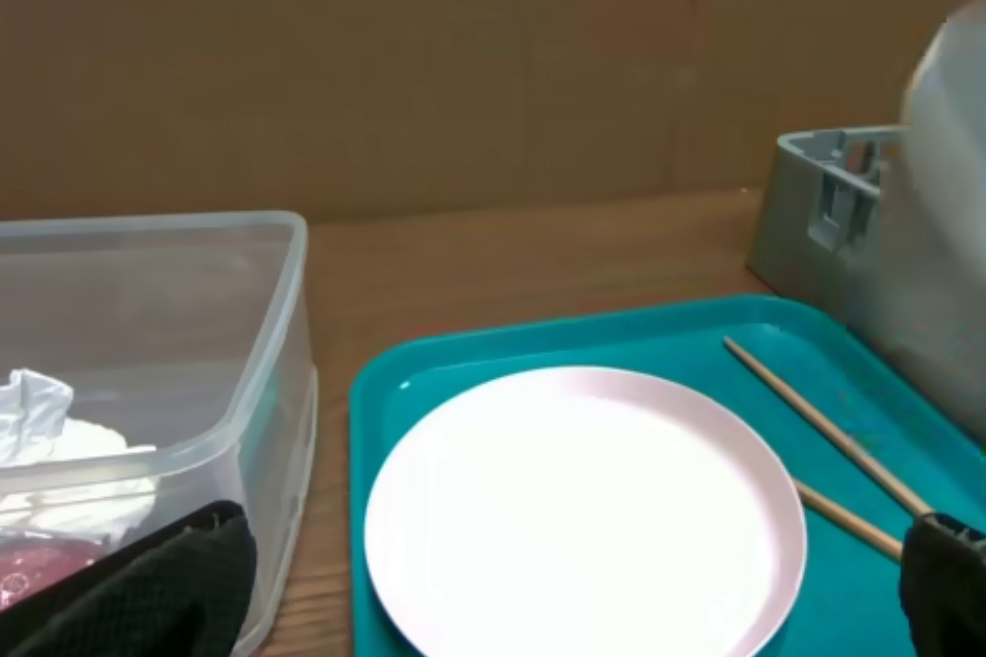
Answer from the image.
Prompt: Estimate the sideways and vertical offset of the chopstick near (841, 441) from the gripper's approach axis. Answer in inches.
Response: 5.4 in right / 6.0 in down

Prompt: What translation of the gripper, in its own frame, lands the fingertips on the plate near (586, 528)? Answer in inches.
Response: 0.1 in right / 6.0 in down / 6.1 in forward

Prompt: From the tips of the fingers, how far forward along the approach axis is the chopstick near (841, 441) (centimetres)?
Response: Around 21.7 cm

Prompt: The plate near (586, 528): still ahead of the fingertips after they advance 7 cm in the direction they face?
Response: Yes

